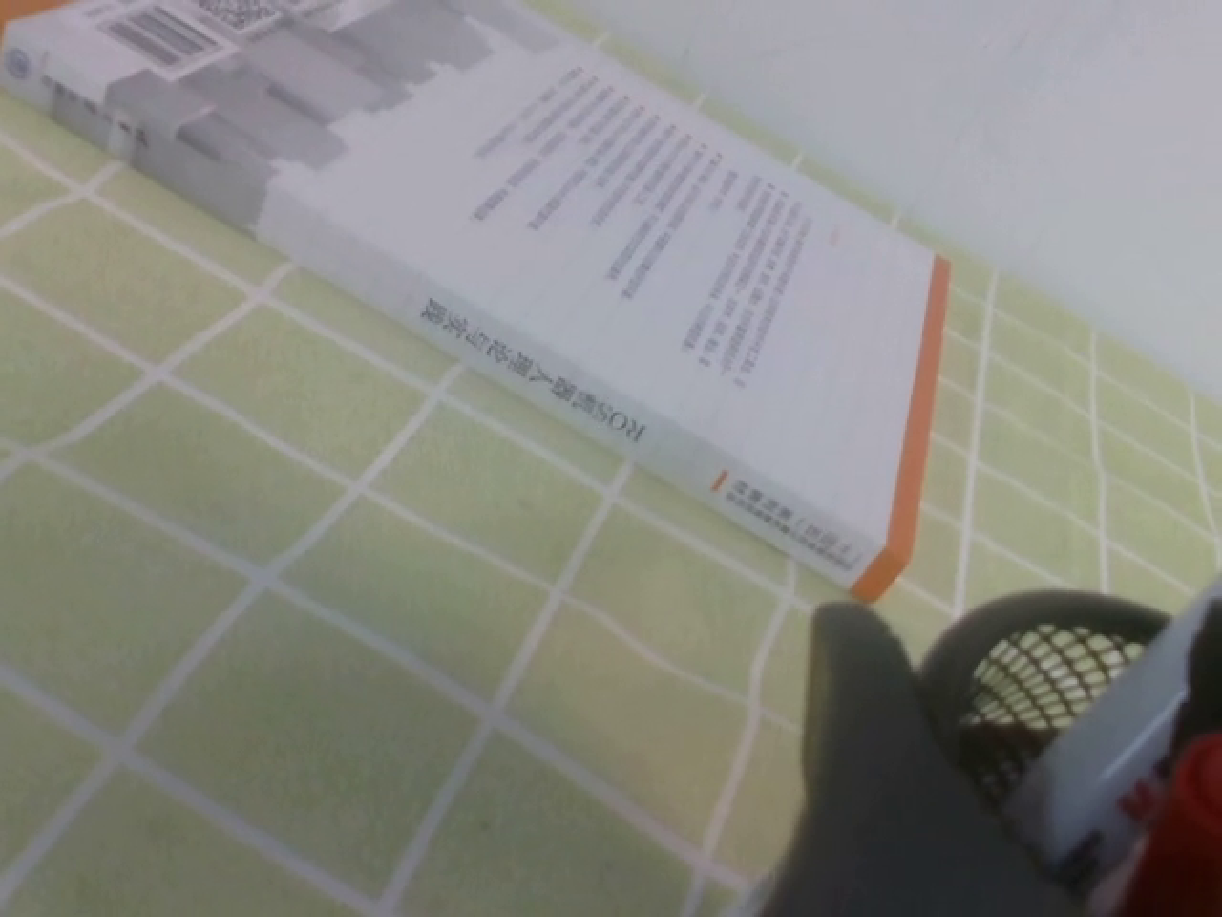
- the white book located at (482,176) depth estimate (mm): 326
